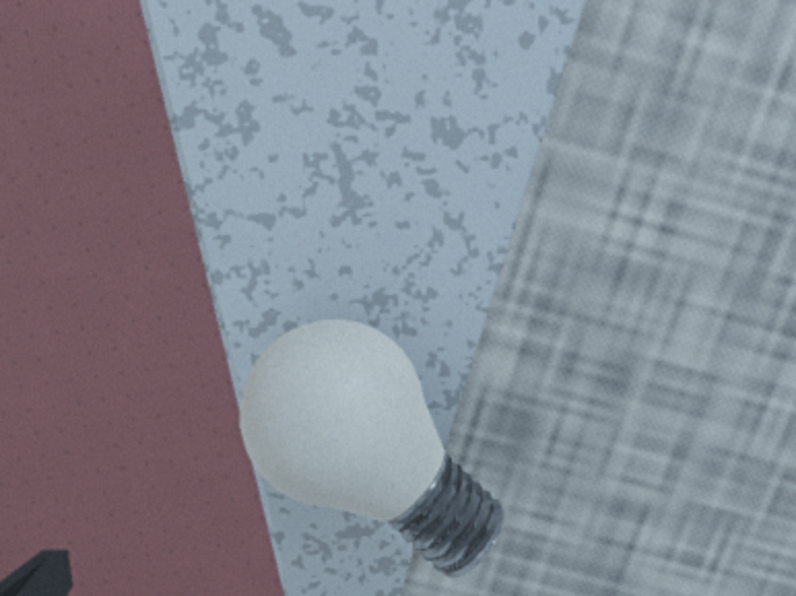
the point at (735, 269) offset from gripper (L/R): 54 millimetres right
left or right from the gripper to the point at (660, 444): right
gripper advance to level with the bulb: 23 millimetres
